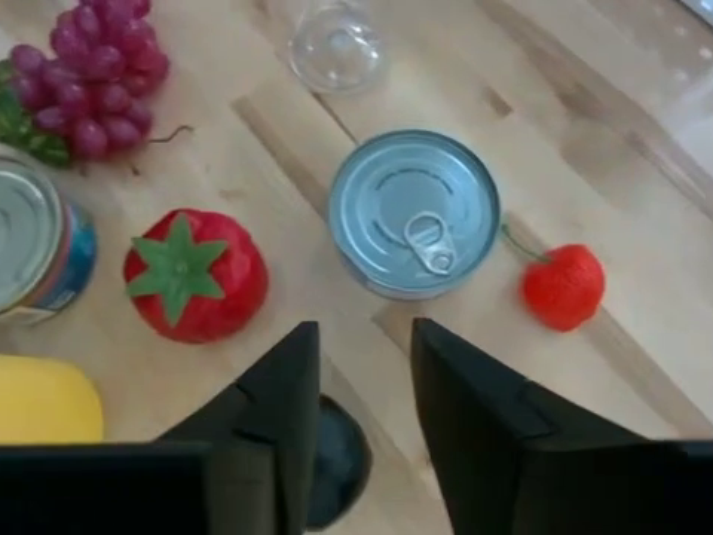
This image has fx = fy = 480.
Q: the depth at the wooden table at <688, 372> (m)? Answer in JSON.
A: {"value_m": 0.255}
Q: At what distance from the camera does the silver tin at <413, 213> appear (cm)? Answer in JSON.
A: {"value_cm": 24.3}
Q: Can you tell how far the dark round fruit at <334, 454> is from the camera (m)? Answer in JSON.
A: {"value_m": 0.198}
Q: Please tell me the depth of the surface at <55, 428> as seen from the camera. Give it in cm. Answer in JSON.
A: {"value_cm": 20.2}
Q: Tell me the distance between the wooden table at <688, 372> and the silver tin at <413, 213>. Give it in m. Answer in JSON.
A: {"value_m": 0.163}
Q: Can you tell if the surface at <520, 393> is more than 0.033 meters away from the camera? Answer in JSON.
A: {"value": true}
